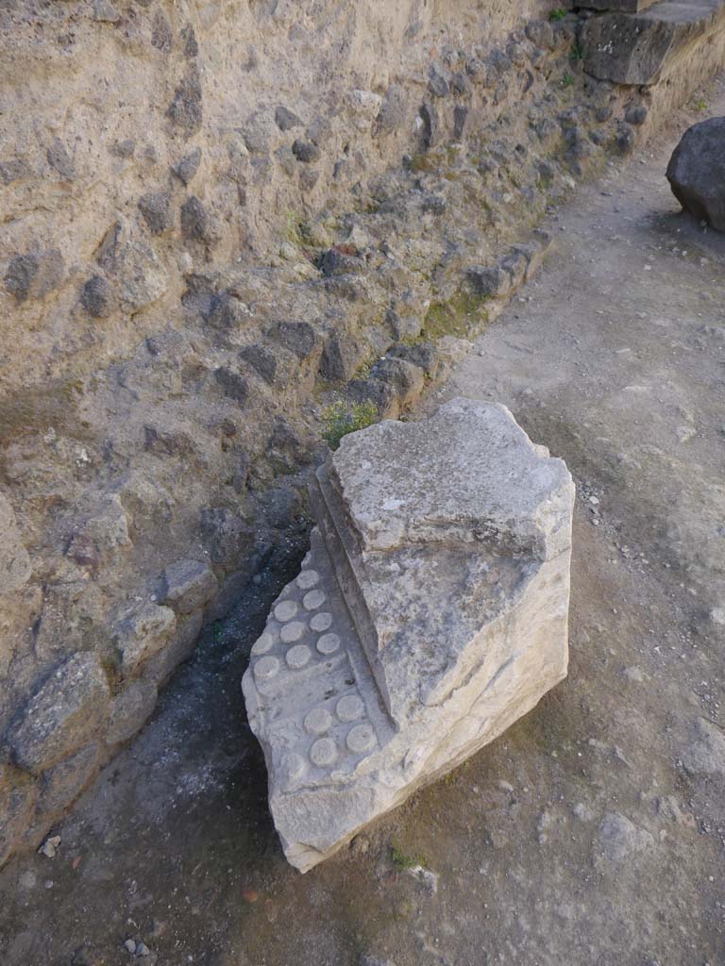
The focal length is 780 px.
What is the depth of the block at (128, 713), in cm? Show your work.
Edges: (150, 680), (107, 745)
True span ~ 17.4 cm
Apparent span = sqrt((150 - 107)**2 + (745 - 680)**2) = 78 px
Depth = focal length * true span / apparent span = 780 * 17.4 / 78 = 174.0 cm
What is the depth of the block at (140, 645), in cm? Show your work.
Edges: (116, 665), (175, 612)
True span ~ 17.9 cm
Apparent span = sqrt((175 - 116)**2 + (665 - 612)**2) = 79 px
Depth = focal length * true span / apparent span = 780 * 17.9 / 79 = 176.7 cm
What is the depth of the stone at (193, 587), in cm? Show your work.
Edges: (162, 587), (217, 587)
True span ~ 13.6 cm
Apparent span = 217 - 162 = 55 px
Depth = focal length * true span / apparent span = 780 * 13.6 / 55 = 192.9 cm
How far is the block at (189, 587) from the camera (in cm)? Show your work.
Edges: (162, 587), (217, 587)
True span ~ 13.6 cm
Apparent span = 217 - 162 = 55 px
Depth = focal length * true span / apparent span = 780 * 13.6 / 55 = 192.9 cm
